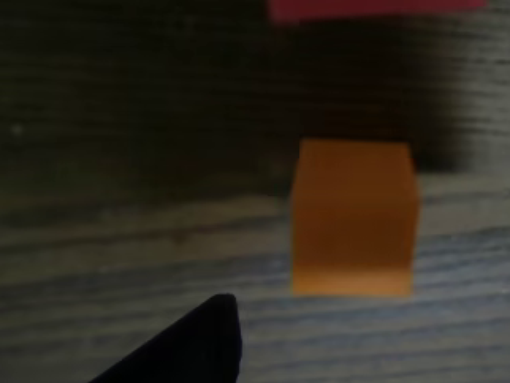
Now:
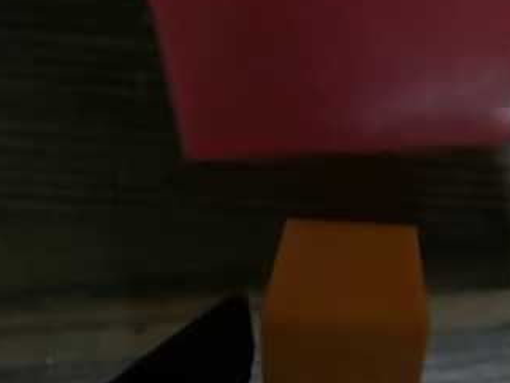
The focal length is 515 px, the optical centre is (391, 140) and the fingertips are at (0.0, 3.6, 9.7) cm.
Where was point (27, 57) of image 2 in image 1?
[95, 4]
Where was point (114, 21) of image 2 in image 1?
out of view
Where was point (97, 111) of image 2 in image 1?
[148, 49]
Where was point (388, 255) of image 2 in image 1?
[384, 160]
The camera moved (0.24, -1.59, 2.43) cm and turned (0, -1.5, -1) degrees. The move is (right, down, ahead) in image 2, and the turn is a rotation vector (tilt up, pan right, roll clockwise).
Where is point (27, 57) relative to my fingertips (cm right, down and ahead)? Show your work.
Same point in image 1: (95, 4)
Lens distortion: small
With the camera's turn undone = (95, 4) rotated by (0, 1.5, 1) degrees = (115, 1)
Parallax in x = 115 - 27 = 88 px
Pixels from centre = 115 - 391 = -276 px
Depth = (focal length · move right - pixels from centre · move ahead) / parallax = (515 · 0.24 - (-276) · 2.43) / 88 = (123.6 - (-670.68)) / 88 = 794.28 / 88 = 9.0 cm
Right of the camera = (x - centre x) · depth / focal length = (27 - 391) · 9.0 / 515 = -6.4 cm
Down from the camera = (y - centre y) · depth / focal length = (57 - 140) · 9.0 / 515 = -1.5 cm
Offset = (right, down, depth) - fingertips = (-6.4, -1.5, 9.0) - (0.0, 3.6, 9.7) = (-6.4, -5.1, -0.7) cm
Between the fingers? no
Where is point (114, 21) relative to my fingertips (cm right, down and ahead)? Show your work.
Same point in image 1: out of view, so can't triangulate
Depth ≈ 8.4 cm
Right of the camera = (x - centre x) · depth / focal length = (114 - 391) · 8.4 / 515 = -4.5 cm
Down from the camera = (y - centre y) · depth / focal length = (21 - 140) · 8.4 / 515 = -1.9 cm
Offset = (right, down, depth) - fingertips = (-4.5, -1.9, 8.4) - (0.0, 3.6, 9.7) = (-4.5, -5.5, -1.3) cm
Between the fingers? no
